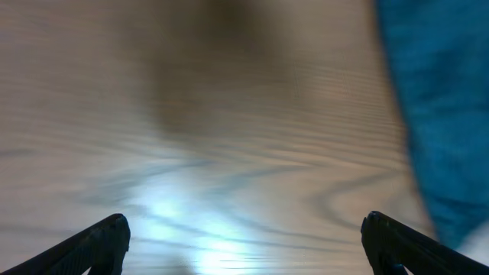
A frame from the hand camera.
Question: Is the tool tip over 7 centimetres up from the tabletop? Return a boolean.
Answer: True.

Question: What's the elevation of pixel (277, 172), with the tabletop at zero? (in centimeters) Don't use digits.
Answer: Zero centimetres.

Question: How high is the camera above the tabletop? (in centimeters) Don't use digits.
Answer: Twenty-four centimetres.

